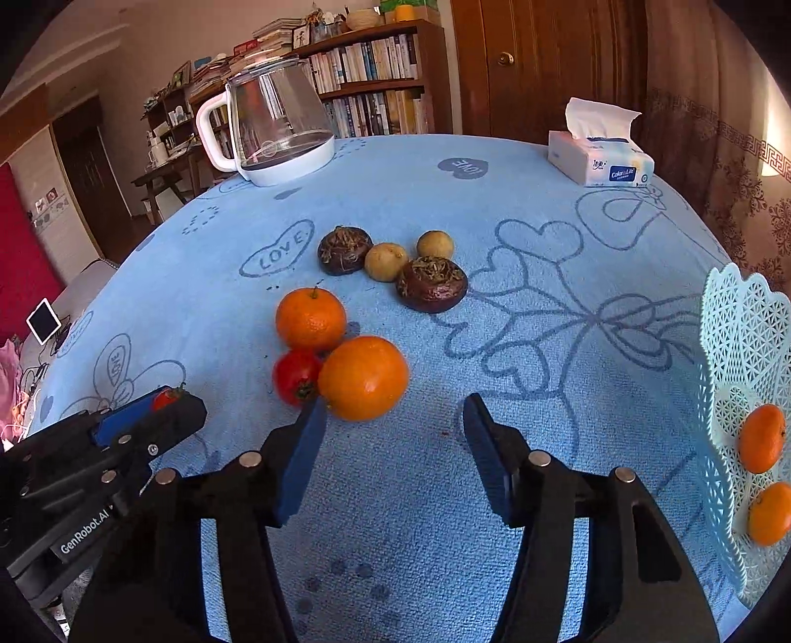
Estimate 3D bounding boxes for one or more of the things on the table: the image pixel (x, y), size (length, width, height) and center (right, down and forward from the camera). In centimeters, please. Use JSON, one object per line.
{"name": "brown water chestnut", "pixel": [428, 284], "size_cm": [4.1, 2.8, 2.0], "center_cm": [2.2, -2.0, 17.8]}

